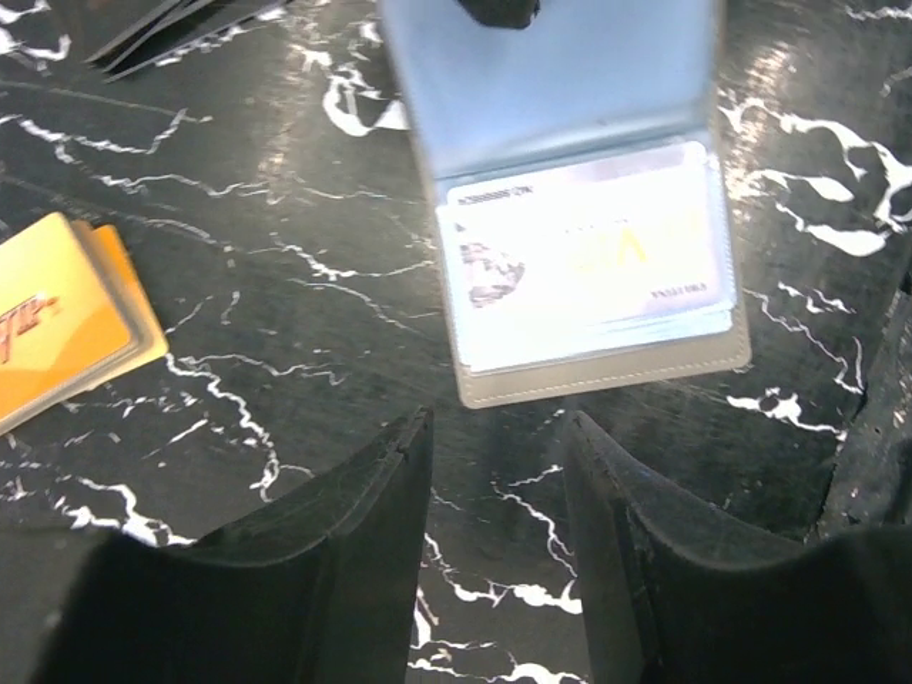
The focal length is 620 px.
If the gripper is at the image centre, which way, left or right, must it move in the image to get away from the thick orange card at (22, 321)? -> right
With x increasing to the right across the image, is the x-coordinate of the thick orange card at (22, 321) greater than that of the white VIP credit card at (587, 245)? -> no
